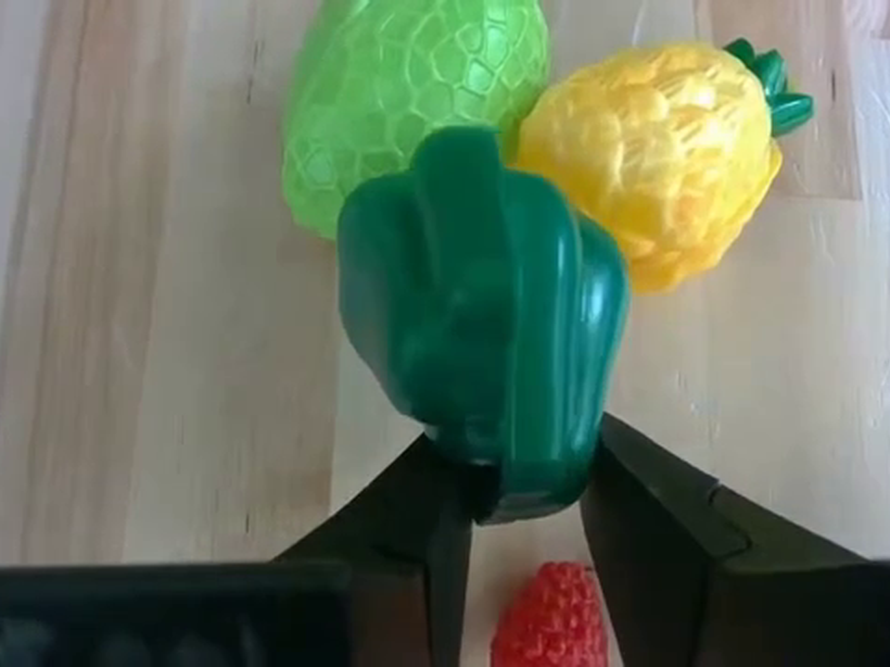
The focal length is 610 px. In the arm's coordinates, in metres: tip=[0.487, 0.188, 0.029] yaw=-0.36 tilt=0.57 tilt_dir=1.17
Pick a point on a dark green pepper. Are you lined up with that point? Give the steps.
Dark green pepper: at (481, 276)
Spot straight below the gripper: (536, 433)
Error right in the picture ≈ -0.011 m
Error up in the picture ≈ 0.017 m
Picture right, in the arm's axes = (cos(yaw), sin(yaw)) = (cos(-0.36), sin(-0.36)) = (0.936, -0.352)
Picture up, in the arm's axes = (-sin(yaw), cos(yaw)) = (0.352, 0.936)
Move = error right × picture right + error up × picture up = -0.011 × (0.936, -0.352) + 0.017 × (0.352, 0.936) = (-0.004, 0.020) m
Target = tip + move = (0.487, 0.188) + (-0.004, 0.020) = (0.483, 0.208) m
Distance to move = √((-0.004)² + 0.020²) = 0.02040 m
Lined up (within 0.02 m)? 0.02040 ≥ 0.02, so no
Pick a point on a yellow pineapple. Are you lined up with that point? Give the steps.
Yellow pineapple: at (651, 130)
Spot straight below the gripper: (536, 433)
Error right in the picture ≈ 0.020 m
Error up in the picture ≈ 0.052 m
Picture right, in the arm's axes = (cos(yaw), sin(yaw)) = (cos(-0.36), sin(-0.36)) = (0.936, -0.352)
Picture up, in the arm's axes = (-sin(yaw), cos(yaw)) = (0.352, 0.936)
Move = error right × picture right + error up × picture up = 0.020 × (0.936, -0.352) + 0.052 × (0.352, 0.936) = (0.037, 0.042) m
Target = tip + move = (0.487, 0.188) + (0.037, 0.042) = (0.524, 0.230) m
Distance to move = √(0.037² + 0.042²) = 0.056 m
Lined up (within 0.02 m)? 0.056 ≥ 0.02, so no
